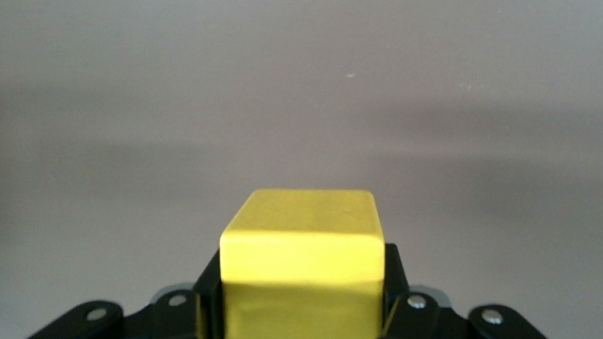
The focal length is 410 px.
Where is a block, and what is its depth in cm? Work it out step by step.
Position in the image: (301, 252)
Opposite edges: (222, 279), (382, 279)
Size in pixels = 382 - 222 = 160 px
Actual size ≈ 4.9 cm
Distance = focal length × actual size / size in pixels = 410 × 4.9 / 160 = 12.6 cm
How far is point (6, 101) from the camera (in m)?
0.390
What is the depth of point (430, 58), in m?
0.368
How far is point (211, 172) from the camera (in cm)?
40.0
